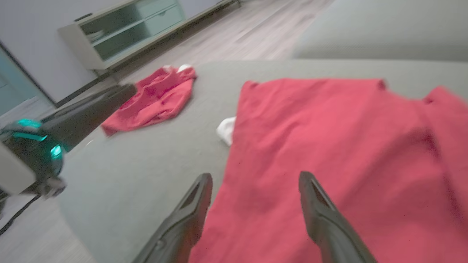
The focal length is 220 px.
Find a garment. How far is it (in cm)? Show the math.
Pixel: (164, 85)
Opposite edges: (104, 132), (195, 74)
Apparent size = √((195 - 104)² + (132 - 74)²) = 108 px
True size ≈ 22.8 cm
Distance from the camera = focal length · true size / apparent size = 220 · 22.8 / 108 = 46.4 cm
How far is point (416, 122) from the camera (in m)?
0.176
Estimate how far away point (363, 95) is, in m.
0.200
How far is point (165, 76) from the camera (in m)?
0.470
